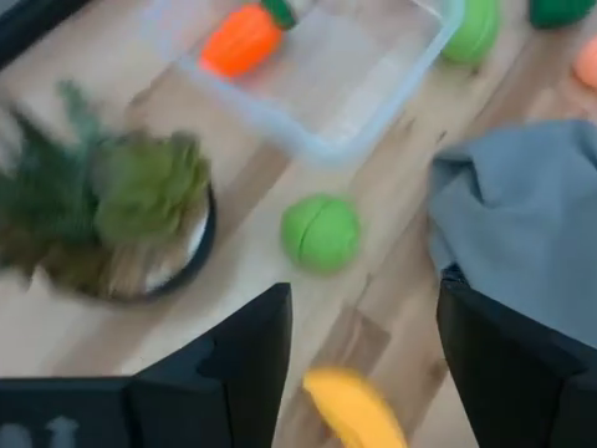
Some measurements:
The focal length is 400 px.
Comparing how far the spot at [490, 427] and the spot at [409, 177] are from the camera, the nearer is the spot at [490, 427].
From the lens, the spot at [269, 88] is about 327 mm away.
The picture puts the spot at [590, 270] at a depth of 239 mm.
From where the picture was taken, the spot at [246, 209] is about 294 mm away.
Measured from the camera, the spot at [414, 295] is 277 mm away.
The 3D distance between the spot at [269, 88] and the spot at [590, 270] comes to 263 mm.
